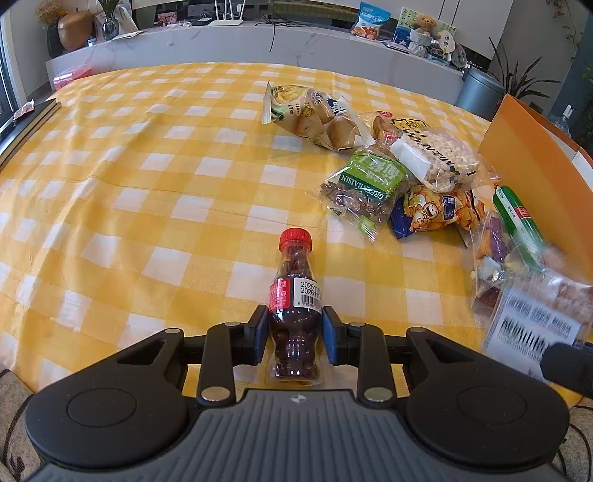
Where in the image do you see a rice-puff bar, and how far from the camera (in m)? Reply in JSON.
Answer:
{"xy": [441, 159], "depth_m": 0.196}

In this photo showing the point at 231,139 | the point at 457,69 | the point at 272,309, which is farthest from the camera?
the point at 457,69

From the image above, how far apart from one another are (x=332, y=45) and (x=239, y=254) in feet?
5.12

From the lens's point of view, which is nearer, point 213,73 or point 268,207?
point 268,207

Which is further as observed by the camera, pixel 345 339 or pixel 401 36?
pixel 401 36

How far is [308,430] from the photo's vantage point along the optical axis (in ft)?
0.16

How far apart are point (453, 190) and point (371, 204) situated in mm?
75

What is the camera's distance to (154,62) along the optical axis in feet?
4.29

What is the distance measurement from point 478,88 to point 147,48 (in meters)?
2.02

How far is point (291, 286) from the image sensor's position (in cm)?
14.4

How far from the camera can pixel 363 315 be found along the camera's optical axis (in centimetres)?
17.8

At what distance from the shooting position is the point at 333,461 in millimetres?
41

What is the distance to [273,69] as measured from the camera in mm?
427

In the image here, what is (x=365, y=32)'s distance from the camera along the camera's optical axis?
1.26 meters

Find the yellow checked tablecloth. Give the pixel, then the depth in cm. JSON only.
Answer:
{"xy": [148, 178], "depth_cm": 22.9}

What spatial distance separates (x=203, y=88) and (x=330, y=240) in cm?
32.7

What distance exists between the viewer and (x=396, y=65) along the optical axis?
1279 millimetres

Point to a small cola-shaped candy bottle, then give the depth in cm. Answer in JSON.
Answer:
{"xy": [295, 293], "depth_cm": 14.1}

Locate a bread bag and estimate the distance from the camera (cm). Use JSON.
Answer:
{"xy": [311, 111], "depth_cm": 24.8}

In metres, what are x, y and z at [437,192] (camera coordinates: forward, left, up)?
(0.208, -0.117, 0.046)

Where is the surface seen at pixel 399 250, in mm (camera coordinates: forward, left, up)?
(215, -82, -2)

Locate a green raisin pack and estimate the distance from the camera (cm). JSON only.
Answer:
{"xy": [367, 185], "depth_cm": 21.7}
